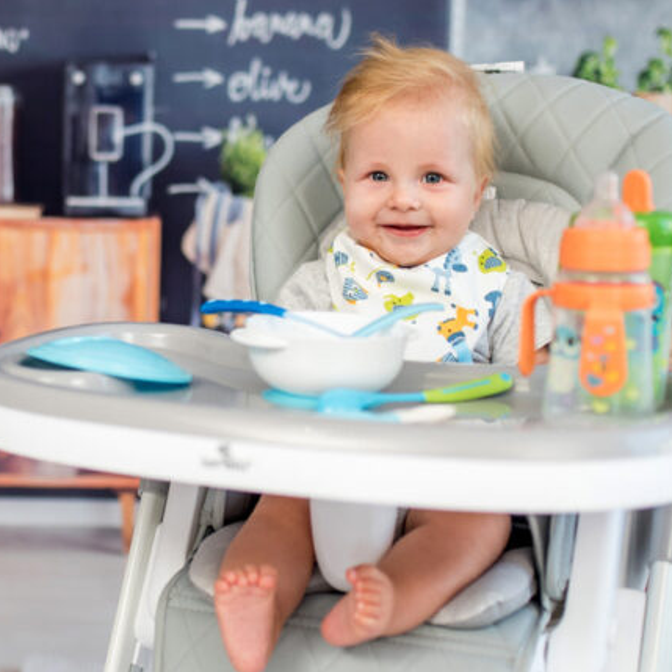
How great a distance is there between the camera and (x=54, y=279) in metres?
3.13

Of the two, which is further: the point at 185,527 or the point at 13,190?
the point at 13,190

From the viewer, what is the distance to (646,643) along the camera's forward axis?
1.20 m

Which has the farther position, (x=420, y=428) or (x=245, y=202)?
(x=245, y=202)

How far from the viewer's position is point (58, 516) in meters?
3.51

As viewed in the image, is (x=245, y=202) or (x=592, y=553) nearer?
(x=592, y=553)

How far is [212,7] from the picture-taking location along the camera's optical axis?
132 inches

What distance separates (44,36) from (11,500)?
1171mm

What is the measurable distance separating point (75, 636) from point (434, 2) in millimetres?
1742

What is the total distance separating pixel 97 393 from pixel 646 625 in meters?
0.53

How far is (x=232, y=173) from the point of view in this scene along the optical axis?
3280mm

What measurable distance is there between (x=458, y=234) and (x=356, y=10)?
1942 millimetres

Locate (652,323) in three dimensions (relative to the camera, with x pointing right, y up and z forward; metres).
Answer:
(0.27, 0.01, 1.16)

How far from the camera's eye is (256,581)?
115cm

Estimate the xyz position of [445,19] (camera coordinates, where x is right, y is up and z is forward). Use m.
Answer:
(0.27, 0.78, 3.35)

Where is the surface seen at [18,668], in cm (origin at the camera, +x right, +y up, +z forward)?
(-58, -61, 248)

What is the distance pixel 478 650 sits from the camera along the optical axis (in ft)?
3.82

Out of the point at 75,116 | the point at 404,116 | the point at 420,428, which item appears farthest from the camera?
the point at 75,116

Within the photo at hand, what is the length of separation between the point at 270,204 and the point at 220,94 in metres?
1.77

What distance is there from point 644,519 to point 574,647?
5.4 inches

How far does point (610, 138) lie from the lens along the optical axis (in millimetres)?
1590

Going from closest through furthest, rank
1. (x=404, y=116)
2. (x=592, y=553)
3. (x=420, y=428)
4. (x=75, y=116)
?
1. (x=420, y=428)
2. (x=592, y=553)
3. (x=404, y=116)
4. (x=75, y=116)

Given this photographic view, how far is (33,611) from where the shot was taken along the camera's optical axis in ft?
9.24
